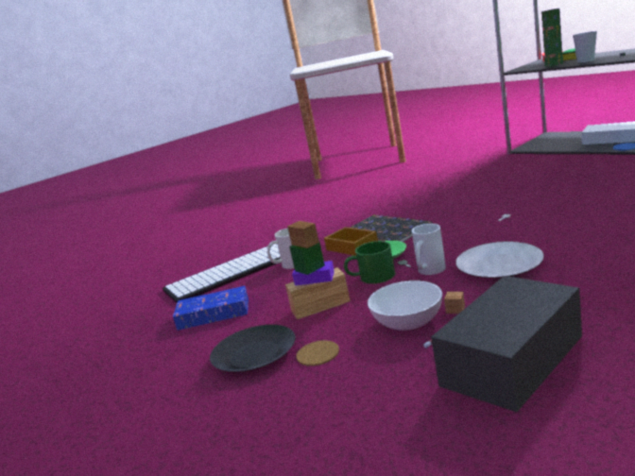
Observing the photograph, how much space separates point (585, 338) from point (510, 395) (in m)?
0.244

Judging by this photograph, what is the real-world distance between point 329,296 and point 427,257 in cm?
25.8

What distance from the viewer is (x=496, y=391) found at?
899 millimetres

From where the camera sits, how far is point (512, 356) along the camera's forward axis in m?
0.857

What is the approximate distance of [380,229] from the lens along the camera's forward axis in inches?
69.30

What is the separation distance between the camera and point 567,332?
0.989 meters

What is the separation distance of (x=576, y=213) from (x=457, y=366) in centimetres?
85.5

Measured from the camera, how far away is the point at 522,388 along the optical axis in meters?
0.889

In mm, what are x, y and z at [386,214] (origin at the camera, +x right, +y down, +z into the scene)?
(229, -76, 1915)

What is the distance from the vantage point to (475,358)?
0.904 meters

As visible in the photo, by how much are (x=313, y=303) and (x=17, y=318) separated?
933 millimetres

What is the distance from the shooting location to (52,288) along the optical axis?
1904 mm

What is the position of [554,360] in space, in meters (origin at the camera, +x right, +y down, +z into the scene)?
(0.395, 0.204, 0.962)

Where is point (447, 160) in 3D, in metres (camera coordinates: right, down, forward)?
(0.545, -0.327, 2.433)

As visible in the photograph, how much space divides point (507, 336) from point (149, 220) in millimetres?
1883

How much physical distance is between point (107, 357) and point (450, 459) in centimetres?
85.7

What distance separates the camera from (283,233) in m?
1.673

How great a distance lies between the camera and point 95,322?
1.566 metres
